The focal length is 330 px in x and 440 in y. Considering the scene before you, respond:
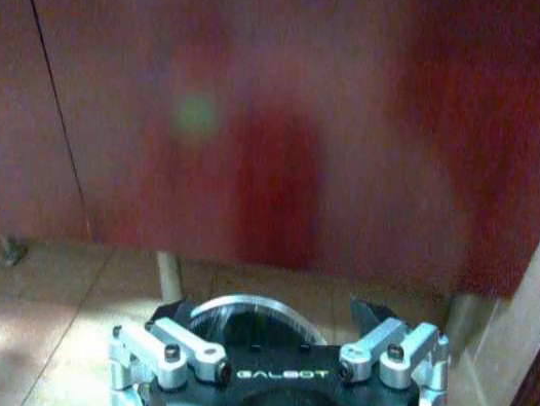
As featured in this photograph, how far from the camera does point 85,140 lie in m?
0.527

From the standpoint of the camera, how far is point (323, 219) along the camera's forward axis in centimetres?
54.4

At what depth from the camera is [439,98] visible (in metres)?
0.446

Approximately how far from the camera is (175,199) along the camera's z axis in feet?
1.833

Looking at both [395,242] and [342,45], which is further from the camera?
[395,242]

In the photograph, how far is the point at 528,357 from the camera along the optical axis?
21.59 inches

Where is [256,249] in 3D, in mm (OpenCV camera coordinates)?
(-26, 61, 587)

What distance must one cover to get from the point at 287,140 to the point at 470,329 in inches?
19.15

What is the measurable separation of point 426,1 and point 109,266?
0.819m

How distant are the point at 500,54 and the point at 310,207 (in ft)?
0.934

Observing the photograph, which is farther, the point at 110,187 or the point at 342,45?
the point at 110,187

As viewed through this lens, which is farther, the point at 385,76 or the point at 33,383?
the point at 33,383

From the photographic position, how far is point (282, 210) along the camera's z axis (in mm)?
545

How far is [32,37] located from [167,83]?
205mm

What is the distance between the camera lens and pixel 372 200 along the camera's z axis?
0.520 metres

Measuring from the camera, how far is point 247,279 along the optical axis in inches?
32.90

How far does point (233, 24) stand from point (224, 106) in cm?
8.7

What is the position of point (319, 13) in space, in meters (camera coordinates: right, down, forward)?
(0.061, -0.177, 0.418)

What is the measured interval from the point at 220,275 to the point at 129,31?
0.508 m

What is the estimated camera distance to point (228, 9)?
42.5cm

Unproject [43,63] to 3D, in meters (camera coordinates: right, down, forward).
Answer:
(-0.339, -0.157, 0.480)
